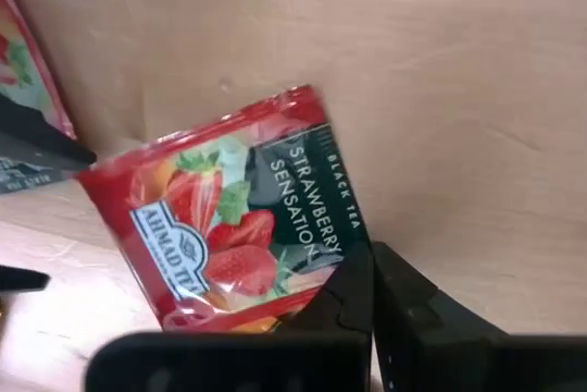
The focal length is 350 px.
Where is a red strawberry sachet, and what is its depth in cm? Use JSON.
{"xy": [225, 201], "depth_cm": 10.1}
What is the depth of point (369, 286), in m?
0.073
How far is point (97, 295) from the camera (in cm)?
14.9
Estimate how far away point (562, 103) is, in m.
0.084
